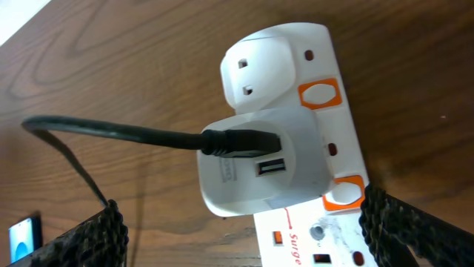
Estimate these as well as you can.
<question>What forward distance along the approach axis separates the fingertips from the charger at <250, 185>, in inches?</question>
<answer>That'd be 0.7 inches.</answer>
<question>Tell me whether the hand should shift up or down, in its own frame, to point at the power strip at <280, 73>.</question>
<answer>Move the gripper up.</answer>
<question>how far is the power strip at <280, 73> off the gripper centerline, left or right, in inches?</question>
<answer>Something like 1.0 inches to the right.</answer>
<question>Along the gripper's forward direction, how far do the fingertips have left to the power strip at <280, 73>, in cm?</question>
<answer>About 7.0 centimeters.</answer>
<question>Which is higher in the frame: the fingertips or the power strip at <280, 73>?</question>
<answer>The power strip at <280, 73> is higher in the frame.</answer>
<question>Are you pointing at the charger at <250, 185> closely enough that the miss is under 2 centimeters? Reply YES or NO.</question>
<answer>YES</answer>
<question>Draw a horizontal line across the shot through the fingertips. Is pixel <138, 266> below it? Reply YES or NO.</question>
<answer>YES.</answer>
